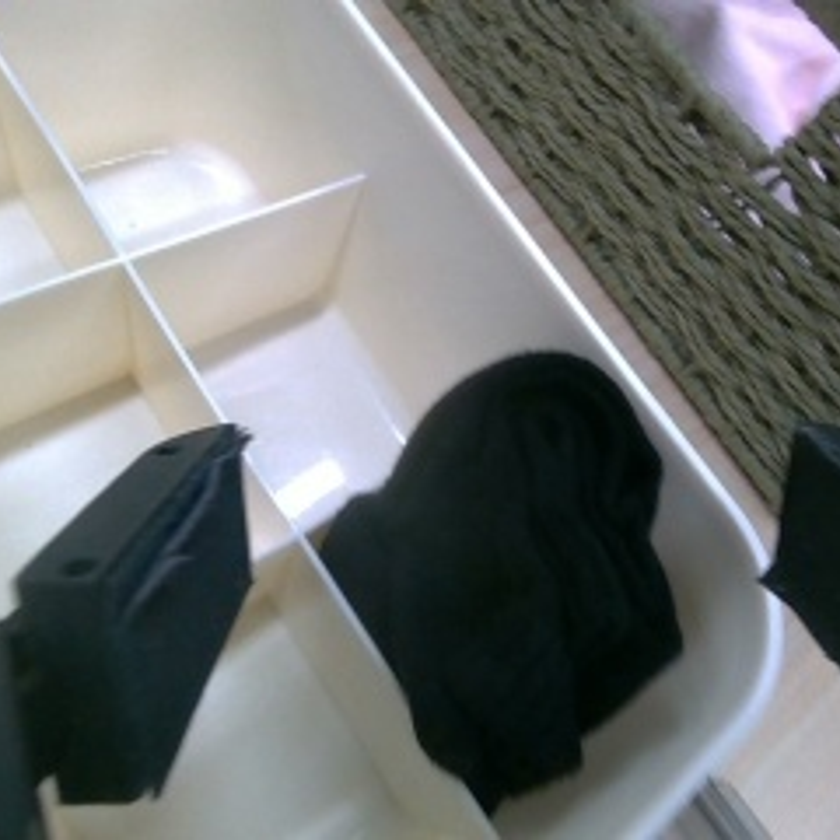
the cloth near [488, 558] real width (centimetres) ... 5.6
